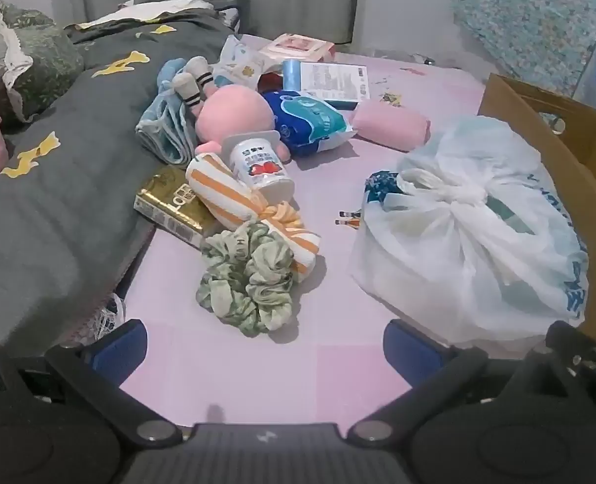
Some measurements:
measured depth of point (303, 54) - 567 millimeters.
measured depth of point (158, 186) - 314 millimeters.
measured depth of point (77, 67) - 509 millimeters.
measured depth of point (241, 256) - 265 millimeters.
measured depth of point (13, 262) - 217 millimeters.
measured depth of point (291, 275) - 270 millimeters.
